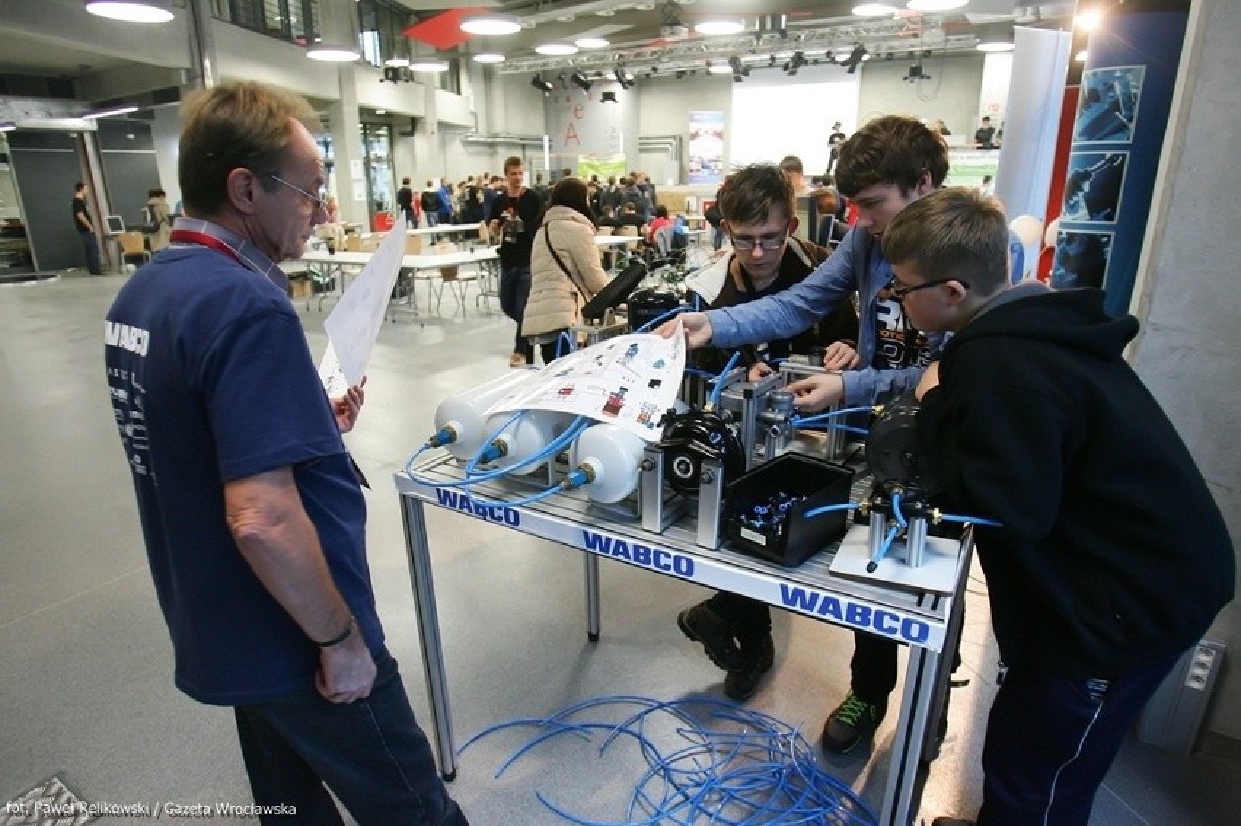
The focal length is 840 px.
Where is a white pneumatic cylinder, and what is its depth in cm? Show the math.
Position in the image: (474, 411)
Endpoints: (444, 447), (513, 370)
Apparent size = sqrt((513 - 444)^2 + (447 - 370)^2) = 103 px
True size ≈ 19.2 cm
Depth = focal length * true size / apparent size = 840 * 19.2 / 103 = 156.6 cm
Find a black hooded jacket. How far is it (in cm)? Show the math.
Position in the image: (1075, 490)
Endpoints: (997, 303), (1148, 665)
Apparent size = sqrt((1148 - 997)^2 + (665 - 303)^2) = 392 px
True size ≈ 57.2 cm
Depth = focal length * true size / apparent size = 840 * 57.2 / 392 = 122.6 cm
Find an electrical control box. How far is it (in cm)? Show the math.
Position in the image: (1182, 699)
Endpoints: (1157, 745), (1214, 641)
Apparent size = sqrt((1214 - 1157)^2 + (745 - 641)^2) = 119 px
True size ≈ 26.3 cm
Depth = focal length * true size / apparent size = 840 * 26.3 / 119 = 185.6 cm
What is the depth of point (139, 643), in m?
2.322
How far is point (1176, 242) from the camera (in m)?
1.733
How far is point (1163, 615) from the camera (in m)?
1.235
